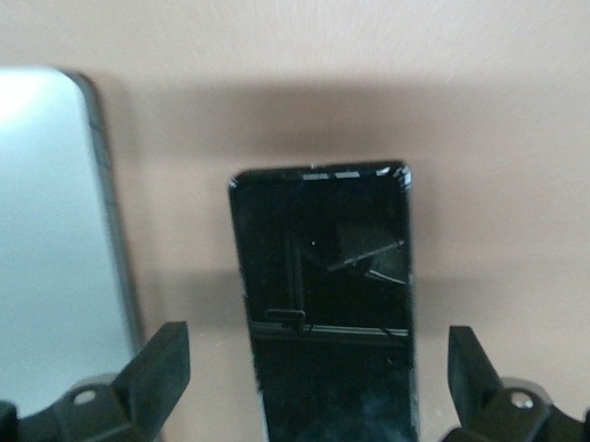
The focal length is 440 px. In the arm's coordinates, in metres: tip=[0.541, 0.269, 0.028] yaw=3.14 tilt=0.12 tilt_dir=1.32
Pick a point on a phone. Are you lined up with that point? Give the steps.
Phone: at (322, 232)
Going straight down, the gripper lands at: (326, 312)
Error right in the picture ≈ -0.001 m
Error up in the picture ≈ 0.035 m
Picture right, in the arm's axes = (cos(yaw), sin(yaw)) = (cos(3.14), sin(3.14)) = (-1.000, 0.002)
Picture up, in the arm's axes = (-sin(yaw), cos(yaw)) = (-0.002, -1.000)
Move = error right × picture right + error up × picture up = -0.001 × (-1.000, 0.002) + 0.035 × (-0.002, -1.000) = (0.001, -0.035) m
Goal = tip + move = (0.541, 0.269) + (0.001, -0.035) = (0.542, 0.234) m
Distance to move = √(0.001² + (-0.035)²) = 0.035 m
Lined up (within 0.02 m)? 0.035 ≥ 0.02, so no
